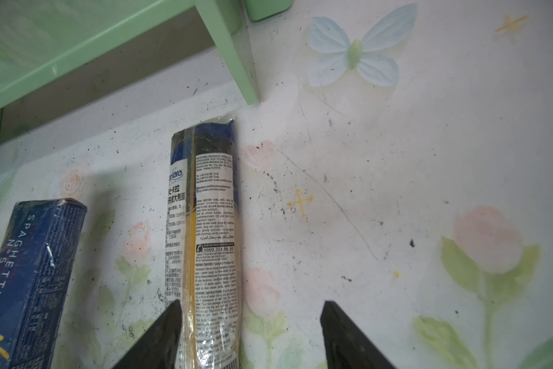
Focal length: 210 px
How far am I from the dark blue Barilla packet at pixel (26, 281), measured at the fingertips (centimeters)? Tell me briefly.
The gap is 23.1 cm.
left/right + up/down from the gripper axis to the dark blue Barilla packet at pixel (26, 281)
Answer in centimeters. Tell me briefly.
Shift 21.0 cm left and 6.4 cm down.
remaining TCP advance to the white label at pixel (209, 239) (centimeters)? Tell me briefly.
8.6 cm along the approach axis.
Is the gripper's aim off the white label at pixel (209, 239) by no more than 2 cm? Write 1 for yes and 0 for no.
0
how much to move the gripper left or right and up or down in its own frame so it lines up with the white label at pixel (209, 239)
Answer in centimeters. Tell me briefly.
It's 4.1 cm left and 3.0 cm down.
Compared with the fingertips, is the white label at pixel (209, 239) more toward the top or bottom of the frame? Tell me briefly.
The white label at pixel (209, 239) is closer to the top edge than the fingertips.
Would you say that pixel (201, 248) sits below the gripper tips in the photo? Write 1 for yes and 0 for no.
0.
